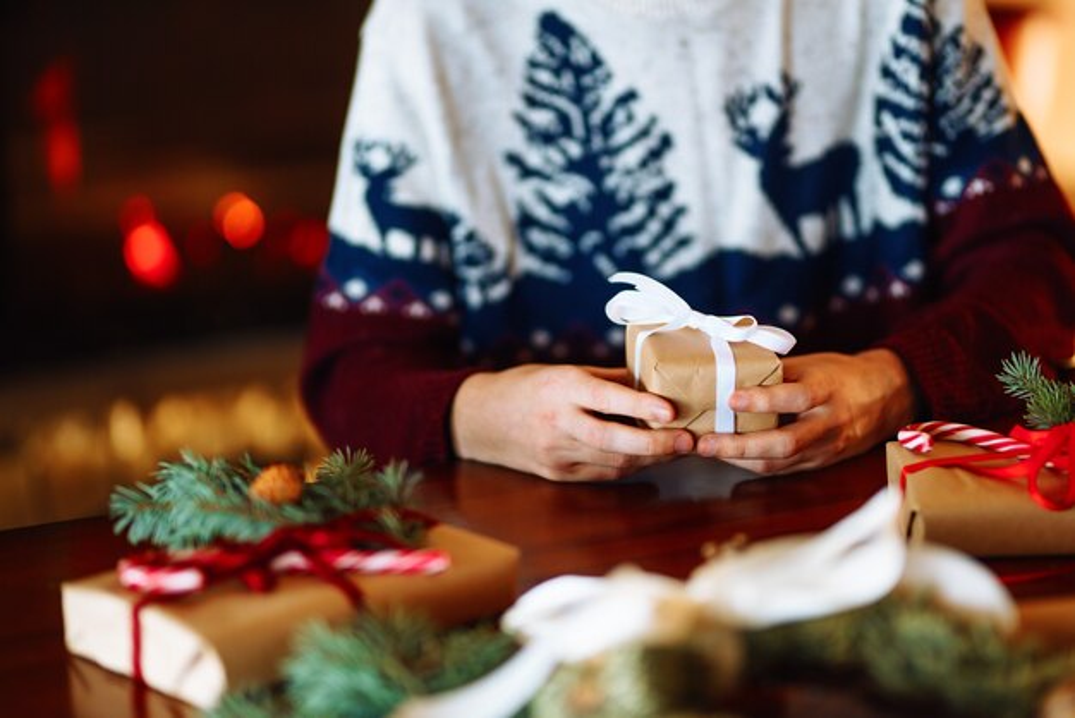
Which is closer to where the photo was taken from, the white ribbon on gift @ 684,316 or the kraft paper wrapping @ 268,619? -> The kraft paper wrapping is closer to the camera.
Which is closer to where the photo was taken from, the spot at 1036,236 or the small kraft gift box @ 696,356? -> The small kraft gift box @ 696,356 is closer to the camera.
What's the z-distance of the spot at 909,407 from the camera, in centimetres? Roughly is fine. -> Depth: 148 cm.
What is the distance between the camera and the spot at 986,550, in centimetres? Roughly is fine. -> Roughly 111 cm from the viewpoint.
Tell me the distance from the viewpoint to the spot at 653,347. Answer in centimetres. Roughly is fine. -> Its depth is about 131 cm.
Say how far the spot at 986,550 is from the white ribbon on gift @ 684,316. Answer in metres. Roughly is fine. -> 0.27 m
